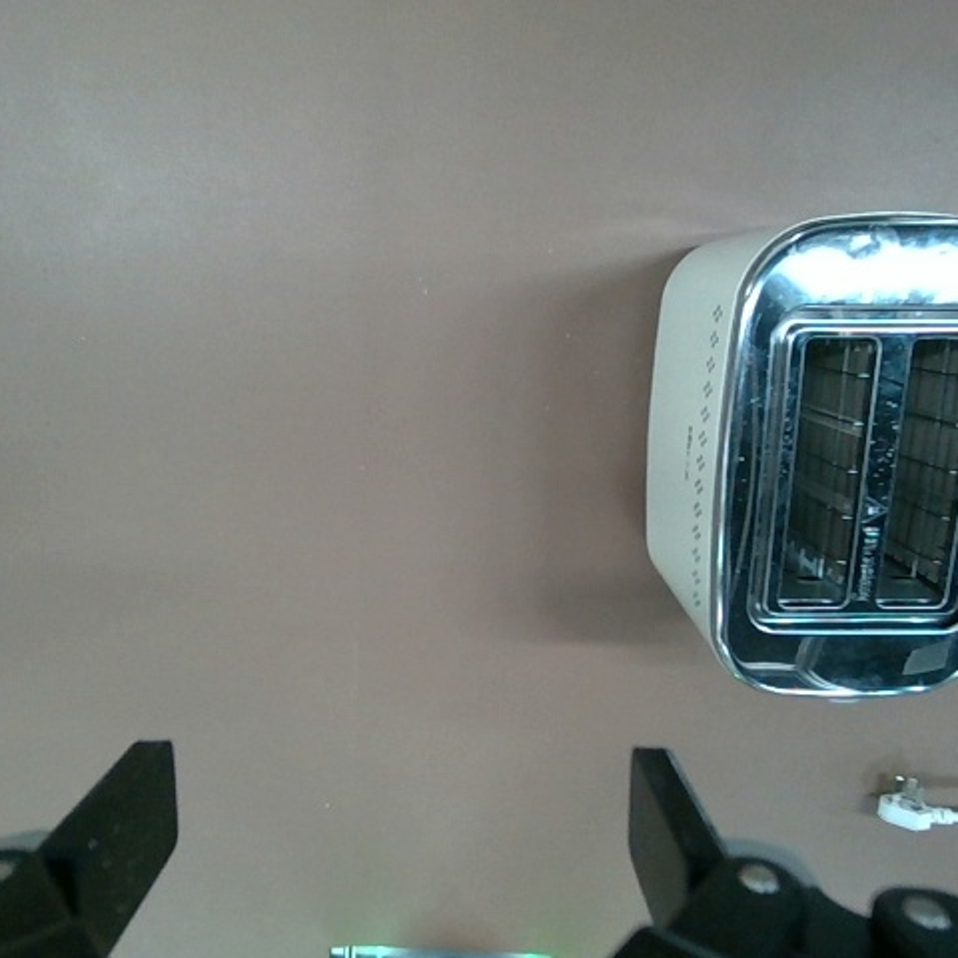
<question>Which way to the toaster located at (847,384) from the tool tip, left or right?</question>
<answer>The answer is right.</answer>
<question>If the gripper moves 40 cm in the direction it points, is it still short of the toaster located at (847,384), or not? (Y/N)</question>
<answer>N</answer>
